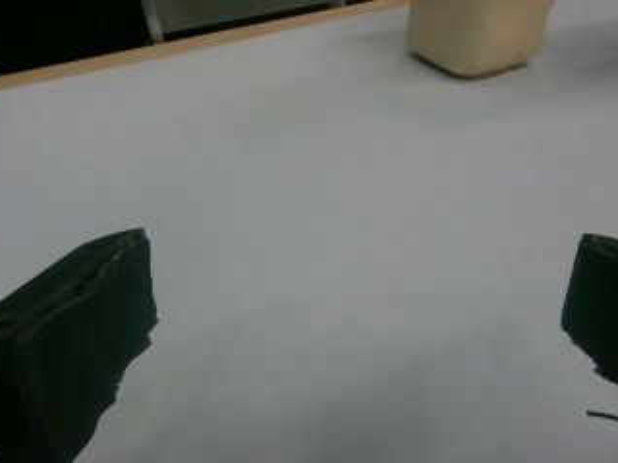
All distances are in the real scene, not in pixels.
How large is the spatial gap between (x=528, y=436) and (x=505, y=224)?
98mm

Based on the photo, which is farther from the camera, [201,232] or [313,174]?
[313,174]

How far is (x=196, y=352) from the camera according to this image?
0.509ft

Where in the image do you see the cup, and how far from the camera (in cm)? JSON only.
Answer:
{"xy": [477, 33], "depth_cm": 28.0}

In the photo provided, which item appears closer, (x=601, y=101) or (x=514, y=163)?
(x=514, y=163)

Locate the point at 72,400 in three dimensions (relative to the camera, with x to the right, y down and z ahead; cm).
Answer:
(-3.6, 2.6, 6.5)

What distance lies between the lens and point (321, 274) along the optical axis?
17.8cm

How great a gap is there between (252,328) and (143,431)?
49 millimetres

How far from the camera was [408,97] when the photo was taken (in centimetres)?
29.1

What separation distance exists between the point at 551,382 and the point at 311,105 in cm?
22.0

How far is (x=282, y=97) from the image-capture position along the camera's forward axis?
30.0 centimetres

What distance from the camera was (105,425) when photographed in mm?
137

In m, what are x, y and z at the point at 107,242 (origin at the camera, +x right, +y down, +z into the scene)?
(-0.039, 0.002, 0.082)

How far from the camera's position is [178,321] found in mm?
165

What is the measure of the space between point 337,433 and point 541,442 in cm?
6.2

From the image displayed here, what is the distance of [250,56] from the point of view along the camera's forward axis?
0.360m

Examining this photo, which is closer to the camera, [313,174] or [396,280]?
[396,280]

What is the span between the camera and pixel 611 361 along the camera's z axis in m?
0.079
